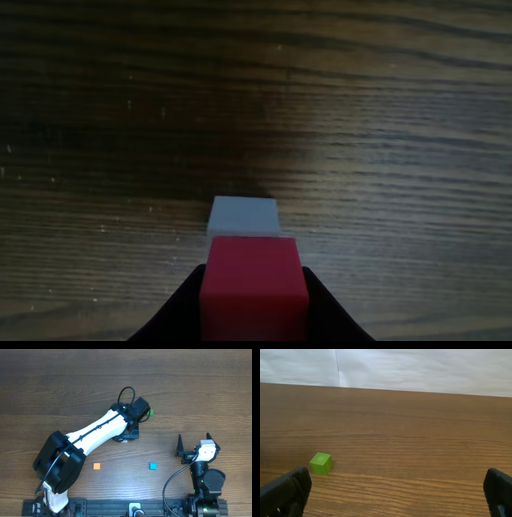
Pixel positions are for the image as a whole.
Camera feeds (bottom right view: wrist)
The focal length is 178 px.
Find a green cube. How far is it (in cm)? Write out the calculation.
Location: (321, 462)
Opposite edges: (309, 462), (332, 465)
Size in pixels = √((332 − 309)² + (465 − 462)²) = 23 px
Actual size ≈ 3.7 cm
Distance = focal length × actual size / size in pixels = 178 × 3.7 / 23 = 28.6 cm
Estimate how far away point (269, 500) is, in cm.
6.8
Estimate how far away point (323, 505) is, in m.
0.260
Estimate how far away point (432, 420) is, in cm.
47.4
